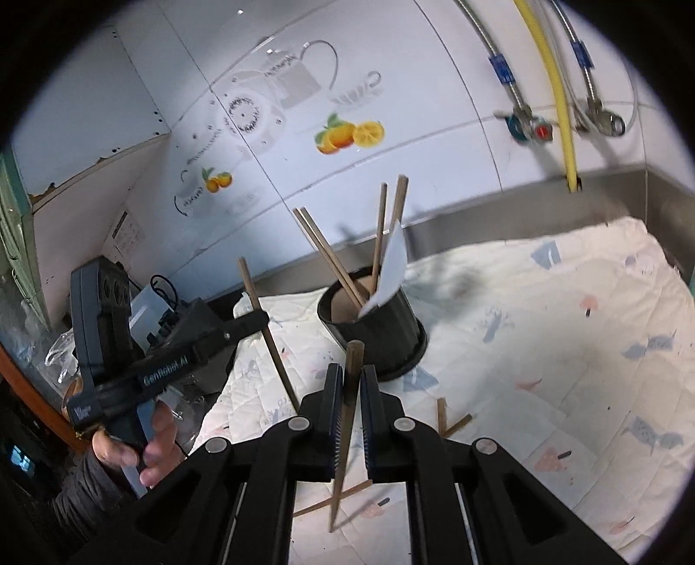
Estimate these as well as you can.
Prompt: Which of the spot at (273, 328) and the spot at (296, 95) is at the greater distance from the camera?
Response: the spot at (273, 328)

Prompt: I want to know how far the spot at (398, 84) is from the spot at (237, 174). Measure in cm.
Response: About 29.3 cm apart.

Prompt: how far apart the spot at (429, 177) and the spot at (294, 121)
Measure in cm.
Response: I'd say 21.2 cm.

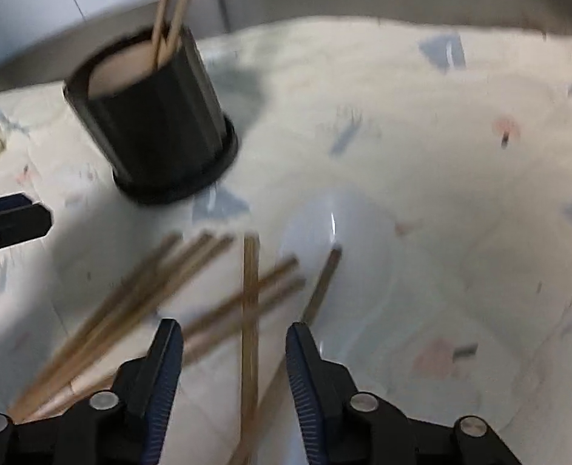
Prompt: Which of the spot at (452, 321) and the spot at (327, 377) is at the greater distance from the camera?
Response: the spot at (452, 321)

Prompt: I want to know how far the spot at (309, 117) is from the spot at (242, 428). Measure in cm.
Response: About 24.6 cm apart.

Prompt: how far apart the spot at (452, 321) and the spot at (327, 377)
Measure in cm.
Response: I'd say 13.2 cm.

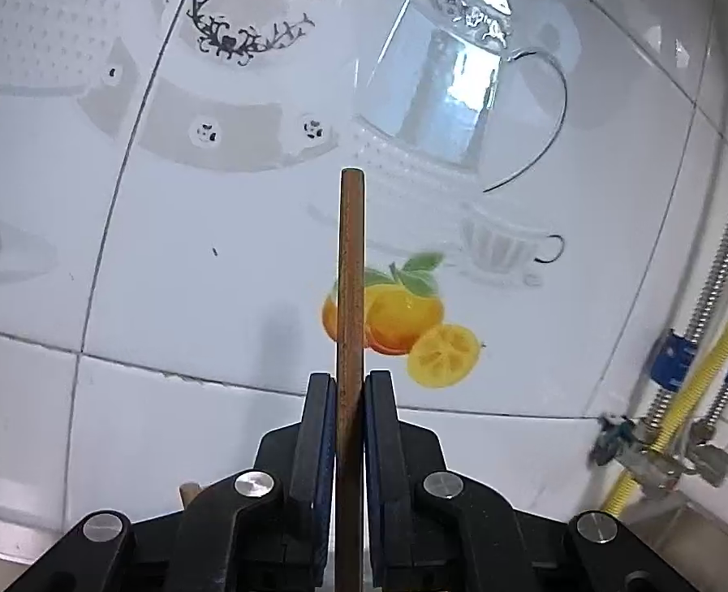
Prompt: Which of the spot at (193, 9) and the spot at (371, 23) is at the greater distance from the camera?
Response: the spot at (371, 23)

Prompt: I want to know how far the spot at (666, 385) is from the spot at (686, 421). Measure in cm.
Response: About 11.5 cm apart.

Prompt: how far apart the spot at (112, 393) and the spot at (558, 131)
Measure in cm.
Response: I'd say 25.6 cm.

